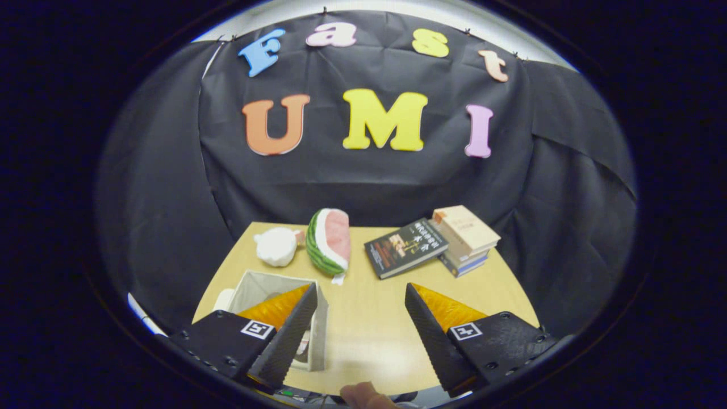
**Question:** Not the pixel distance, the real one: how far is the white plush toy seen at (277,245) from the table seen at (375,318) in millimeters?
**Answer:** 400 millimetres

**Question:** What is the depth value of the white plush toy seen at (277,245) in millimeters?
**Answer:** 540 millimetres

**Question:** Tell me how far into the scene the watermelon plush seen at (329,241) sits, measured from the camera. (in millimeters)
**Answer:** 544 millimetres

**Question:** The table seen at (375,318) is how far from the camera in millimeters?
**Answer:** 413 millimetres

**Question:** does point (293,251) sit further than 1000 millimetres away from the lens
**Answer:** no

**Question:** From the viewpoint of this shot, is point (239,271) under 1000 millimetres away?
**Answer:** yes

